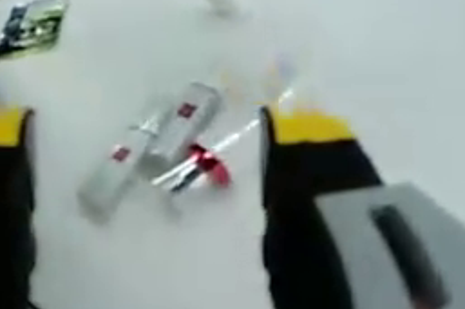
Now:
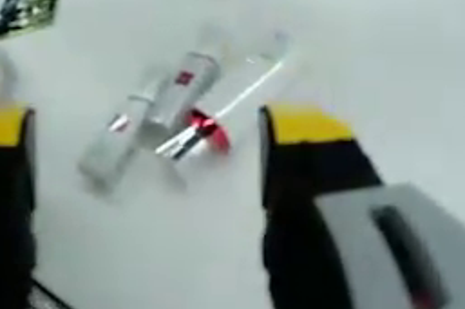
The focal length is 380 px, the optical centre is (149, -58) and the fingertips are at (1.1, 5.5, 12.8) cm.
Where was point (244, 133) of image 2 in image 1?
[245, 169]
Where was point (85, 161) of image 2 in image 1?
[83, 189]
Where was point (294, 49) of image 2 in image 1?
[298, 77]
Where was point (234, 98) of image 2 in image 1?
[237, 131]
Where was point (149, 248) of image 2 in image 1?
[145, 276]
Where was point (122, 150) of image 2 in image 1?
[120, 181]
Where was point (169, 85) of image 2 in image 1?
[171, 118]
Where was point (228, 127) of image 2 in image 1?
[229, 162]
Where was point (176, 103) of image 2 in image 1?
[178, 136]
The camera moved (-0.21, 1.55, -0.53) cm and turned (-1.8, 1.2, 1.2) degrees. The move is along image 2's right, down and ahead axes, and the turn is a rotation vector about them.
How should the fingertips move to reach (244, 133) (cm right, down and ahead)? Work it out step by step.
Same point in image 1: (245, 169)
Lens distortion: too large to triangulate
Depth ≈ 26.7 cm
Right of the camera ≈ 7.5 cm
Down from the camera ≈ 15.1 cm
From the fingertips = (right, down, depth) − fingertips = (7.5, 15.1, 26.7) − (1.1, 5.5, 12.8) = (6.4, 9.6, 13.9) cm
Would the fingertips close on that exact spot? no
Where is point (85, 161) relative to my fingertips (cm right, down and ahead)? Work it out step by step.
Same point in image 1: (83, 189)
Lens distortion: too large to triangulate
Depth ≈ 26.2 cm
Right of the camera ≈ -5.0 cm
Down from the camera ≈ 17.4 cm
From the fingertips = (right, down, depth) − fingertips = (-5.0, 17.4, 26.2) − (1.1, 5.5, 12.8) = (-6.1, 11.9, 13.4) cm
Would the fingertips close on that exact spot? no
